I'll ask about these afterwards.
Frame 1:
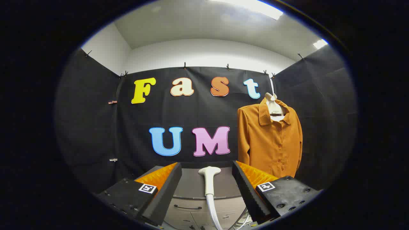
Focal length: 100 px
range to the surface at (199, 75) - 1039 millimeters
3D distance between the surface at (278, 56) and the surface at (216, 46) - 1335 millimeters
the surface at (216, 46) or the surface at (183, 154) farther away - the surface at (216, 46)
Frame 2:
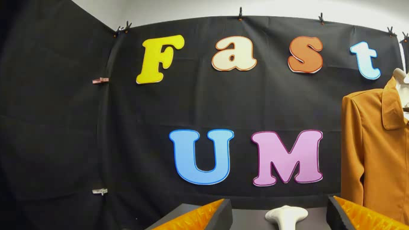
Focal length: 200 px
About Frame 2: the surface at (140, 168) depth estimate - 992 millimeters
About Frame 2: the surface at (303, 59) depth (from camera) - 925 millimeters
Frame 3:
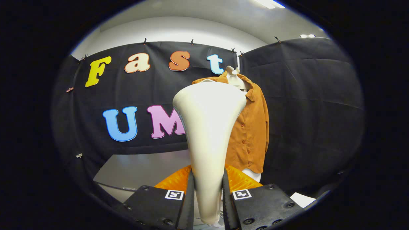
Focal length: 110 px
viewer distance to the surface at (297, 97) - 651 millimeters
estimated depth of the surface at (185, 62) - 937 millimeters
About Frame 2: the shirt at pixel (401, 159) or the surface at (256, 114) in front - the shirt at pixel (401, 159)
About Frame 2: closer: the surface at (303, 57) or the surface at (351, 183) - the surface at (351, 183)
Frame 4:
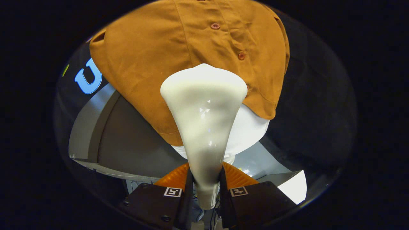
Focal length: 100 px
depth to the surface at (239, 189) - 63 millimeters
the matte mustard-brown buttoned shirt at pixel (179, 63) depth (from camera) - 141 millimeters
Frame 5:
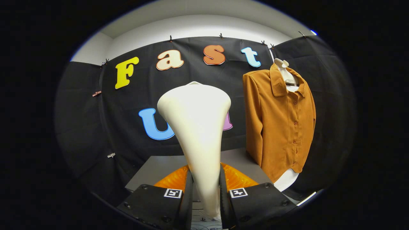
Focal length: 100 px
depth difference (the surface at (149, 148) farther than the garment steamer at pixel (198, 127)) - 689 millimeters
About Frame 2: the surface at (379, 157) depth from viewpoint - 302 millimeters
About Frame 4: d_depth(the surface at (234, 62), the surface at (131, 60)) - 50 millimeters
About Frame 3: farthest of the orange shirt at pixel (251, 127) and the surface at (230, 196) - the orange shirt at pixel (251, 127)
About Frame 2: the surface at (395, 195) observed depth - 260 millimeters
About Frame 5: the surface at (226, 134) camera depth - 897 millimeters
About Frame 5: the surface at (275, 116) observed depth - 322 millimeters
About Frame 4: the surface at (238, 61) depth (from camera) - 154 millimeters
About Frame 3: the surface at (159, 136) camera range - 849 millimeters
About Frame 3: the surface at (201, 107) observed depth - 106 millimeters
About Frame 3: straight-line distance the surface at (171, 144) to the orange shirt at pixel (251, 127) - 709 millimeters
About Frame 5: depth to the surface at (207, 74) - 802 millimeters
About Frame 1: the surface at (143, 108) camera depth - 880 millimeters
